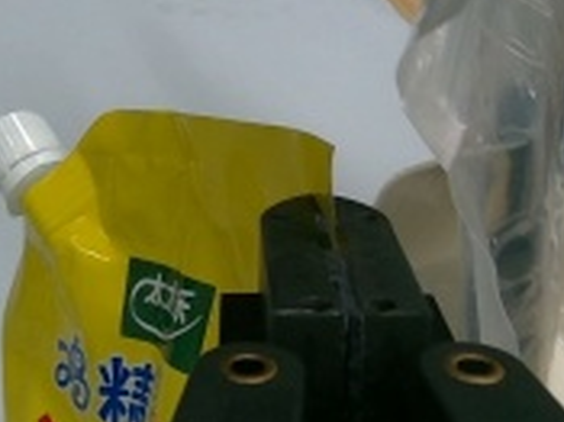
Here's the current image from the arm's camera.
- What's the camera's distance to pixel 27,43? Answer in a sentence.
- Pixel 27,43 lies at roughly 40.6 cm from the camera.
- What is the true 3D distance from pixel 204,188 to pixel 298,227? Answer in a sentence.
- In the real scene, pixel 204,188 and pixel 298,227 are separated by 3.9 cm, point to point.
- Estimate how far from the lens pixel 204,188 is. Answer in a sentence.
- The z-distance from the camera to pixel 204,188 is 14.2 cm.
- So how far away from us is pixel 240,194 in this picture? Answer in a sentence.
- Pixel 240,194 has a depth from the camera of 13.6 cm.
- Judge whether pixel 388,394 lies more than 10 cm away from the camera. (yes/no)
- no
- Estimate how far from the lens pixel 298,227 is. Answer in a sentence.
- From the viewpoint of this photo, pixel 298,227 is 10.9 cm away.
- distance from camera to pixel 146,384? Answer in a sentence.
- From the lens, pixel 146,384 is about 15.3 cm away.
